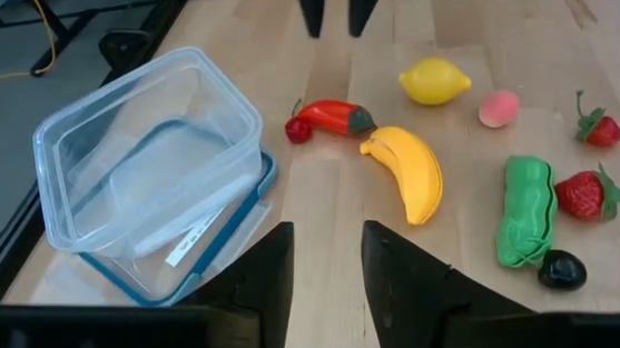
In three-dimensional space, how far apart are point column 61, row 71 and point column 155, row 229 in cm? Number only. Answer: 261.2
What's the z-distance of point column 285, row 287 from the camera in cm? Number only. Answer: 8.3
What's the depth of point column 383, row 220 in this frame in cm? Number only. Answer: 28.7
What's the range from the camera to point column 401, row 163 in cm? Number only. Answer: 28.4
